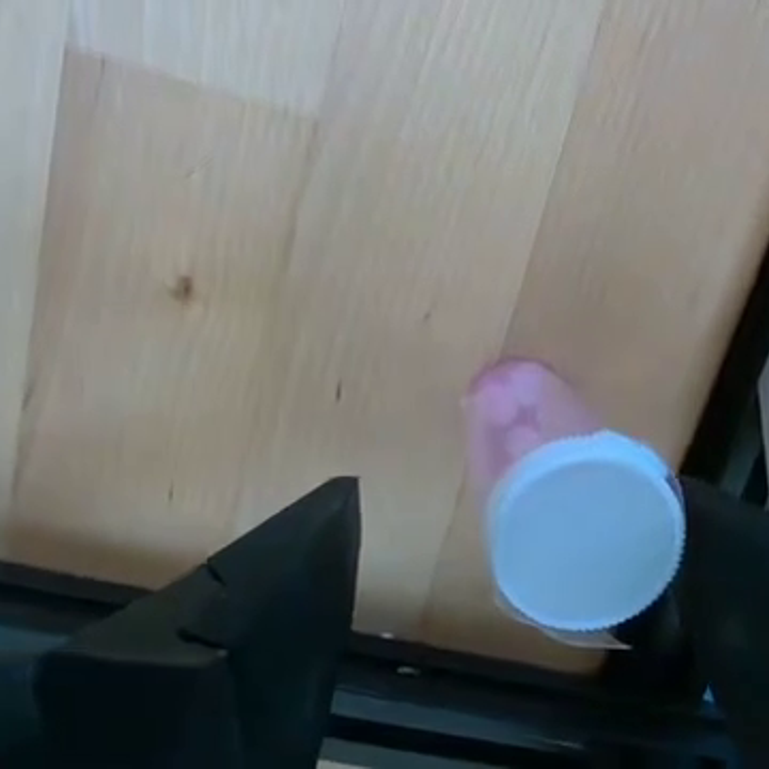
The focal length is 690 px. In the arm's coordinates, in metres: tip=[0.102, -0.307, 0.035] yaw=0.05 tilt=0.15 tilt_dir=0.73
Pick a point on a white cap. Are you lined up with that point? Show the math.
White cap: at (586, 505)
Going straight down, the gripper lands at: (505, 511)
Gap right in the image ≈ 0.007 m
Gap up in the image ≈ 0.008 m
Image right, in the arm's axes = (cos(yaw), sin(yaw)) = (cos(0.05), sin(0.05)) = (0.999, 0.050)
Image up, in the arm's axes = (-sin(yaw), cos(yaw)) = (-0.050, 0.999)
Move = gap right × image right + gap up × image up = 0.007 × (0.999, 0.050) + 0.008 × (-0.050, 0.999) = (0.007, 0.008) m
Target = tip + move = (0.102, -0.307) + (0.007, 0.008) = (0.109, -0.299) m
Distance to move = √(0.007² + 0.008²) = 0.011 m
Lined up (within 0.02 m)? 0.011 < 0.02, so yes
